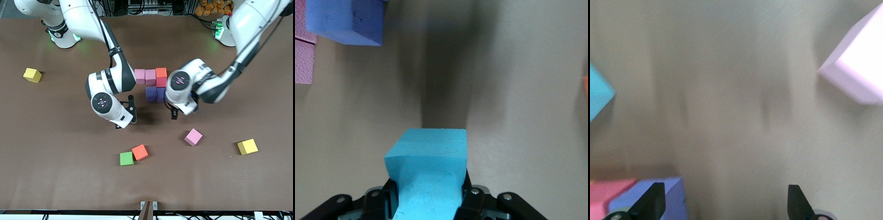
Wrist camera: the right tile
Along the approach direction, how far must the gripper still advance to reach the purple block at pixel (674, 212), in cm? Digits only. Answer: 7.0
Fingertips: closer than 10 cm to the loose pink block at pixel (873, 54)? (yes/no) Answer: no
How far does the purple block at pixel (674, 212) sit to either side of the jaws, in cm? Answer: 6.5 left
